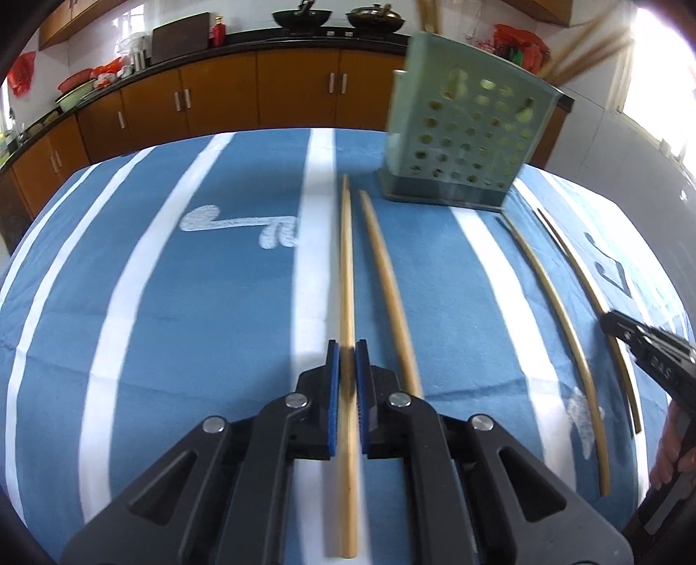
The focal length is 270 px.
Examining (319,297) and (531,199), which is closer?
(319,297)

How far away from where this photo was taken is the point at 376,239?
178 millimetres

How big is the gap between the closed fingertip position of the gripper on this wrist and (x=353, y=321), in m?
0.018

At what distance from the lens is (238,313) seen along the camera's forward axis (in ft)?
0.457

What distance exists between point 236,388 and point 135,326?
0.080 metres

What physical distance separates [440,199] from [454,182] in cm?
2.1

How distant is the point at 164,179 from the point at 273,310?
0.215 meters

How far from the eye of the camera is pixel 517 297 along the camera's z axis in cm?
16.5

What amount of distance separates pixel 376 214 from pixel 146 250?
0.184 metres

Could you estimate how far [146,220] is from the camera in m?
0.182

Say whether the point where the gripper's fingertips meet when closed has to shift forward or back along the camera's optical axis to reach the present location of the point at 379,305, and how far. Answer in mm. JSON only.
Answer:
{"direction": "forward", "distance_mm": 21}

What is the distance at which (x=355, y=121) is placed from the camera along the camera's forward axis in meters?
1.174

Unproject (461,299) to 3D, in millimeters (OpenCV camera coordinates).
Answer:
(73, 10, 159)

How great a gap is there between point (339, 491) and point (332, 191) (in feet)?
0.700

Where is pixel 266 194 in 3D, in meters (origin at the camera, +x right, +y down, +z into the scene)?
(-0.068, -0.076, 0.209)

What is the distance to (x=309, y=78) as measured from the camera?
3.142ft

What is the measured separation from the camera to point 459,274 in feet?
0.566

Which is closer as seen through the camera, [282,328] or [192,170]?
[282,328]

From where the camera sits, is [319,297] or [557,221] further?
[557,221]

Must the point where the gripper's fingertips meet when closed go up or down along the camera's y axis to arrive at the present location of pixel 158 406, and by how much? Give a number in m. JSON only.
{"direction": "down", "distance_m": 0.027}

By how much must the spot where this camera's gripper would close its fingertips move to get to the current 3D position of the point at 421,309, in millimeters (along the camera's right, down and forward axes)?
(44, -20, 22)

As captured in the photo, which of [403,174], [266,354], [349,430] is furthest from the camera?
[403,174]

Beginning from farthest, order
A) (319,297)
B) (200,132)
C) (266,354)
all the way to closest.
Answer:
(200,132)
(319,297)
(266,354)

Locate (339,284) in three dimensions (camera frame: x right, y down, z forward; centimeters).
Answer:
(-0.4, 0.0, 15.8)

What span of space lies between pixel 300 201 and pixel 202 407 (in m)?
0.165

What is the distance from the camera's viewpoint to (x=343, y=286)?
15.2 cm

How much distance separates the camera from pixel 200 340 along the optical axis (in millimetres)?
126
